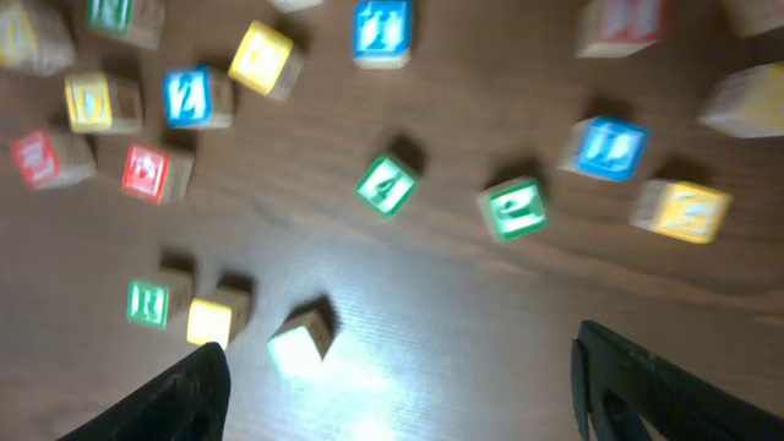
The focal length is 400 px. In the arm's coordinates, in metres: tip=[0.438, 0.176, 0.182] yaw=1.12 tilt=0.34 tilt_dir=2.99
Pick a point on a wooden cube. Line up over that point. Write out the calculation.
Wooden cube: at (679, 212)
Going straight down, the gripper lands at: (417, 241)
Error right in the image ≈ 0.153 m
Error up in the image ≈ 0.025 m
Image right, in the arm's axes = (cos(yaw), sin(yaw)) = (cos(1.12), sin(1.12)) = (0.436, 0.900)
Image up, in the arm's axes = (-sin(yaw), cos(yaw)) = (-0.900, 0.436)
Move = error right * image right + error up * image up = 0.153 * (0.436, 0.900) + 0.025 * (-0.900, 0.436) = (0.044, 0.149) m
Target = tip + move = (0.438, 0.176) + (0.044, 0.149) = (0.482, 0.325) m
Length of the move = sqrt(0.044^2 + 0.149^2) = 0.155 m
Lined up already (within 0.02 m)? 0.155 >= 0.02, so no
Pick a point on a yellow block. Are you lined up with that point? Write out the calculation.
Yellow block: at (265, 47)
Going straight down, the gripper lands at: (417, 241)
Error right in the image ≈ -0.091 m
Error up in the image ≈ 0.122 m
Image right, in the arm's axes = (cos(yaw), sin(yaw)) = (cos(1.12), sin(1.12)) = (0.436, 0.900)
Image up, in the arm's axes = (-sin(yaw), cos(yaw)) = (-0.900, 0.436)
Move = error right * image right + error up * image up = -0.091 * (0.436, 0.900) + 0.122 * (-0.900, 0.436) = (-0.149, -0.029) m
Target = tip + move = (0.438, 0.176) + (-0.149, -0.029) = (0.289, 0.147) m
Length of the move = sqrt((-0.149)^2 + (-0.029)^2) = 0.152 m
Lined up (within 0.02 m)? 0.152 >= 0.02, so no
